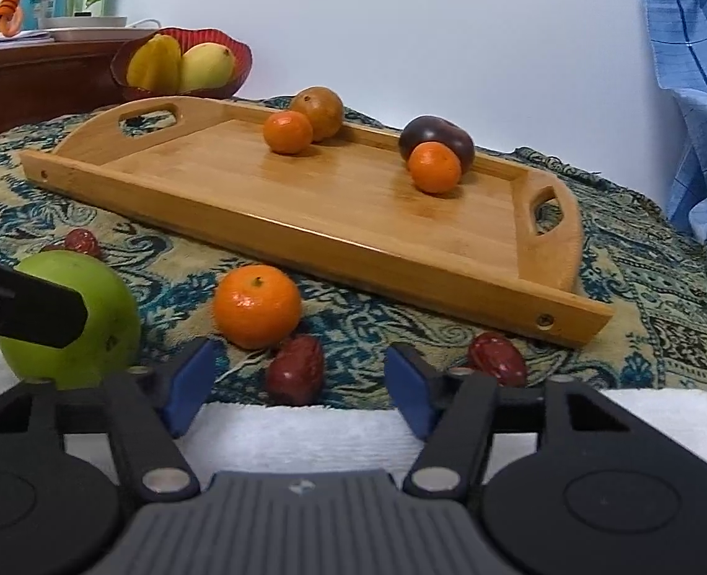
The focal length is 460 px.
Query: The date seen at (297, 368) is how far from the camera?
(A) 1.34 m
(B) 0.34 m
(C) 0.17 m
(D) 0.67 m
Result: (C) 0.17 m
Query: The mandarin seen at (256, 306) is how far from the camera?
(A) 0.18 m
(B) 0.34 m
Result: (A) 0.18 m
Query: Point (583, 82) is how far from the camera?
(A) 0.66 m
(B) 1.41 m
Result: (A) 0.66 m
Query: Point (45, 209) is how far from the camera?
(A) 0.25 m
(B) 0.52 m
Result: (A) 0.25 m
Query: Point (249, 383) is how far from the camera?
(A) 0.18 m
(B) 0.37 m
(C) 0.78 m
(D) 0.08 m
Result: (A) 0.18 m
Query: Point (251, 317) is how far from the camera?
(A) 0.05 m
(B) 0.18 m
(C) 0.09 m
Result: (B) 0.18 m
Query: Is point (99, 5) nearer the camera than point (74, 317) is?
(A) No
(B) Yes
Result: (A) No
